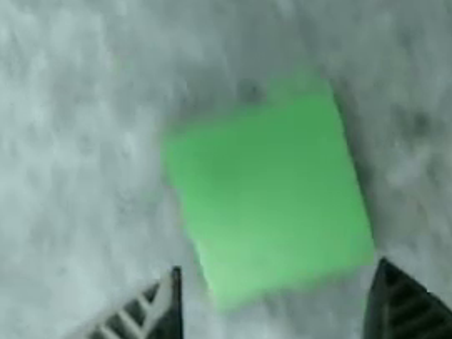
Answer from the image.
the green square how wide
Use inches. Around 1.5 inches.
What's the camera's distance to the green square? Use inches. Around 6.6 inches.
